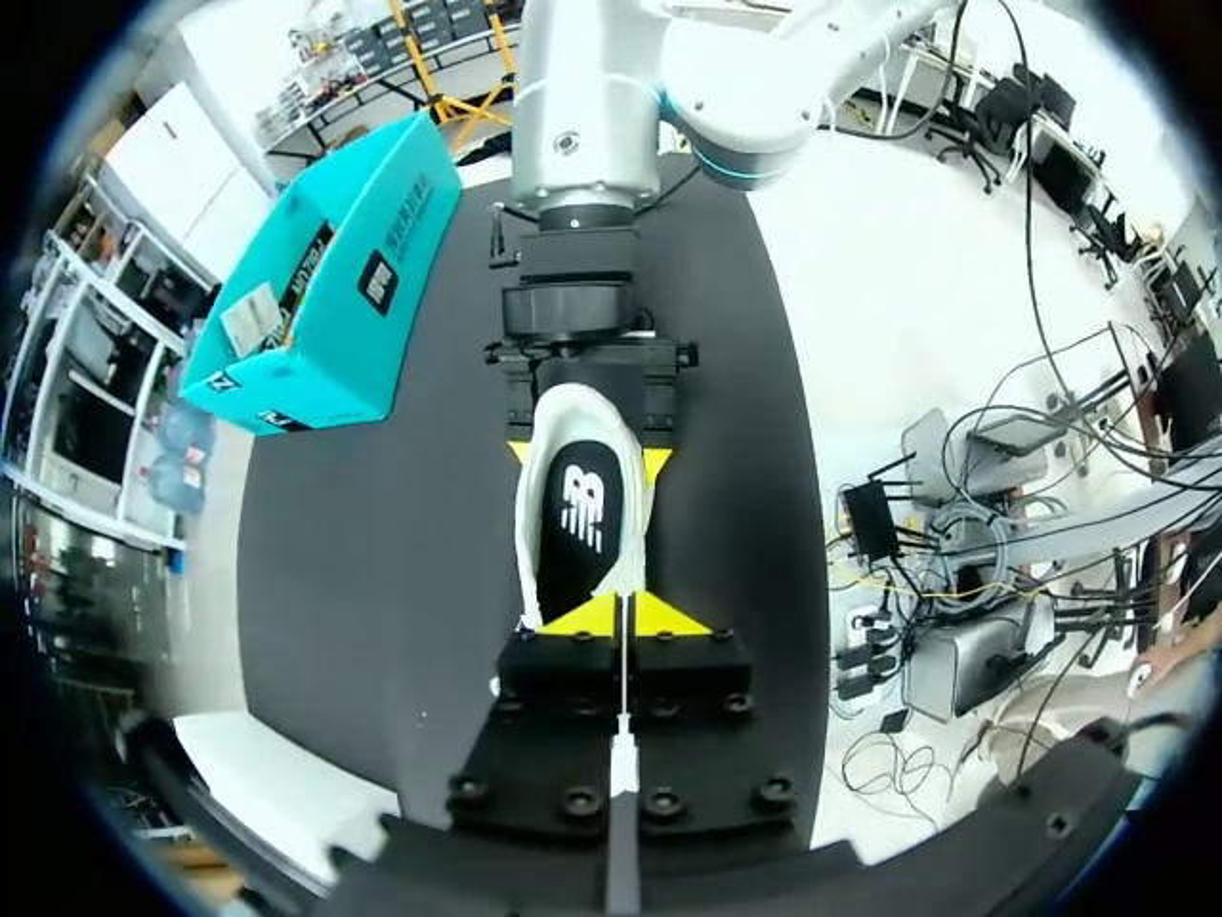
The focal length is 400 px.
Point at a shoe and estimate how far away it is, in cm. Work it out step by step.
Location: (583, 501)
Edge pixels: (516, 507), (650, 507)
Size in pixels = 650 - 516 = 134 px
Physical size ≈ 8.9 cm
Depth = focal length × physical size / size in pixels = 400 × 8.9 / 134 = 26.6 cm
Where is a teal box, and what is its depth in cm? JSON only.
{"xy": [346, 247], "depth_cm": 28.0}
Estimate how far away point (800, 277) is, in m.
1.281
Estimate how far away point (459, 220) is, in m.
0.467
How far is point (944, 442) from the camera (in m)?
0.708
